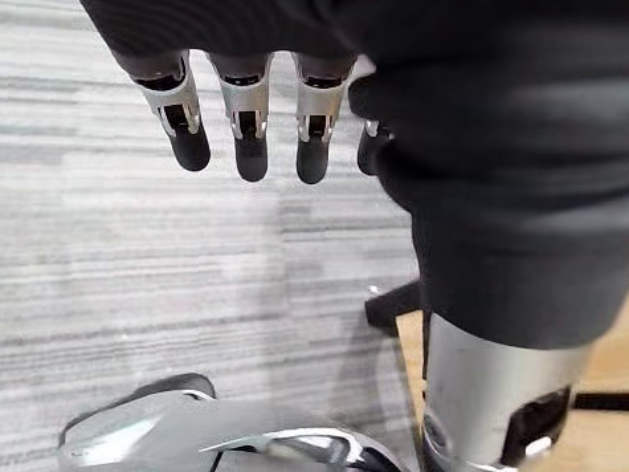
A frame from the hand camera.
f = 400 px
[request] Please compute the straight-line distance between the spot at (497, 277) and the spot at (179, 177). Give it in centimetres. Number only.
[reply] 64.8
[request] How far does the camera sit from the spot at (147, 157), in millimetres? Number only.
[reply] 649
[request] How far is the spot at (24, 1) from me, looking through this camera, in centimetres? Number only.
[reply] 68.7
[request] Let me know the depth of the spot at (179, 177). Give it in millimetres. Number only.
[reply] 654
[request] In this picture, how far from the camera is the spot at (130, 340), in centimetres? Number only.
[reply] 54.5
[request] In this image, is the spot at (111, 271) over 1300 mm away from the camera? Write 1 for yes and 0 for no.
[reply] 0
